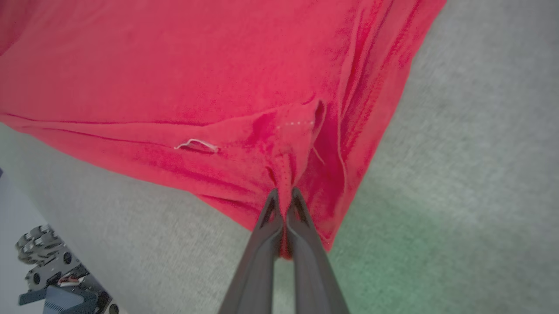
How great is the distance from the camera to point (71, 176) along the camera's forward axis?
17.1 cm

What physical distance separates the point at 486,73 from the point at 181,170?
176 millimetres

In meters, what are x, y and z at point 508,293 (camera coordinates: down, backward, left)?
(0.064, -0.094, -0.108)

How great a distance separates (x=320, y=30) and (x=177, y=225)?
147mm

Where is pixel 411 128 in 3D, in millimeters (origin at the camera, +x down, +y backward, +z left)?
(-15, -111, -68)

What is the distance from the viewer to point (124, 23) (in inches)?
6.21

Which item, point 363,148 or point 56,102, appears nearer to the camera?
point 363,148

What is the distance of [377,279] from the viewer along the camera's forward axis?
108 millimetres

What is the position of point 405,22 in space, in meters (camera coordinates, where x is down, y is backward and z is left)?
(-0.070, -0.110, -0.066)

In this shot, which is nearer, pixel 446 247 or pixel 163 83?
pixel 446 247

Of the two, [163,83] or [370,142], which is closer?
[370,142]

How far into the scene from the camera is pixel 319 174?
0.359ft

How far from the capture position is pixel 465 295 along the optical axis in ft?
0.323

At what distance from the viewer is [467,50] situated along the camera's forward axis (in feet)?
0.364

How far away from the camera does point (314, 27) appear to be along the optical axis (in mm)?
122

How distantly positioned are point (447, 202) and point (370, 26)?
9.7 centimetres

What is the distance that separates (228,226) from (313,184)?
2.27 inches

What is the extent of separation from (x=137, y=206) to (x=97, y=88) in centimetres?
9.4

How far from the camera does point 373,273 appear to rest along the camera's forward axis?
0.108m

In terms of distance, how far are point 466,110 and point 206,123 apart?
142 millimetres

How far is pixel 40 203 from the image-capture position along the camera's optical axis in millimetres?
186
